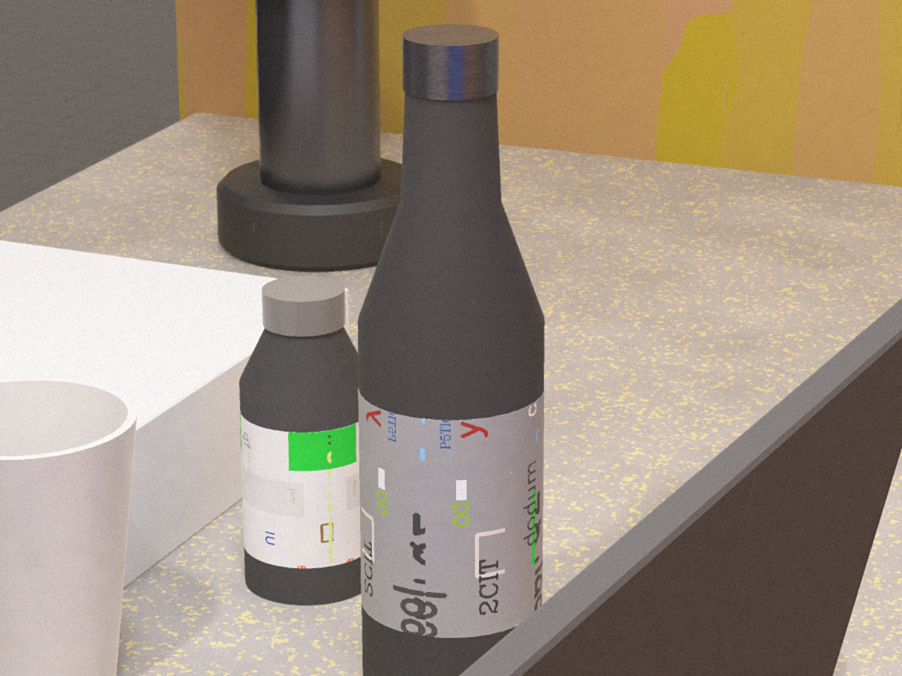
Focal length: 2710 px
From the camera, how far is the bottle @ (449, 384)?
(A) 67.5 inches
(B) 33.2 inches
=> (B)
Need to know if the spot at pixel (530, 578) is further from the camera than the spot at pixel (395, 127).
(A) Yes
(B) No
=> (B)
Please tell me the depth of the spot at pixel (356, 500) as seen from the camera.
(A) 38.8 inches
(B) 84.7 inches
=> (A)
The spot at pixel (123, 668) is how far from the camera?
(A) 66.9 inches
(B) 37.1 inches
(C) 20.5 inches
=> (B)
